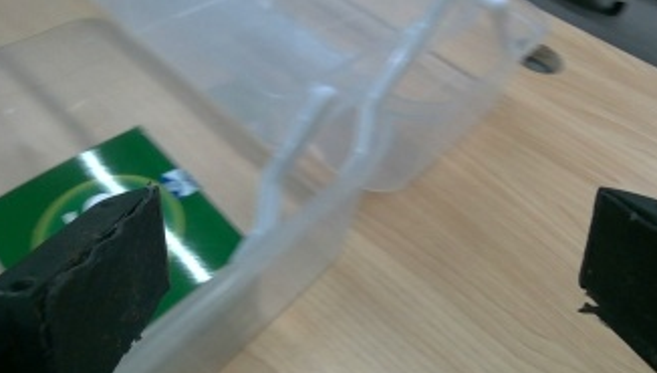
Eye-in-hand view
Judging from the image, how far is the green packet at (x=41, y=200) from pixel (x=297, y=77) (mm)?
203mm

How far does pixel (x=212, y=63) lie from the point of view of this shot (mm)?
360mm

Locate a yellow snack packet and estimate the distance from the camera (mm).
Not found

